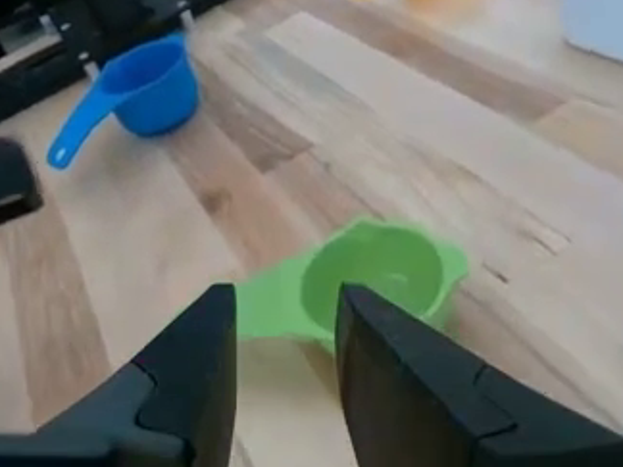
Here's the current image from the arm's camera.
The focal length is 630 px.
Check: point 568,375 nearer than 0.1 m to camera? no
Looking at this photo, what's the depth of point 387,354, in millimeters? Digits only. 80
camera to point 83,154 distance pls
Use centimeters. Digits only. 48.8
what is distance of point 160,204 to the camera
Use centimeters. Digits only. 40.8
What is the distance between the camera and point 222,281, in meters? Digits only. 0.343
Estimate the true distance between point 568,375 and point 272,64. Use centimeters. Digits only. 34.1
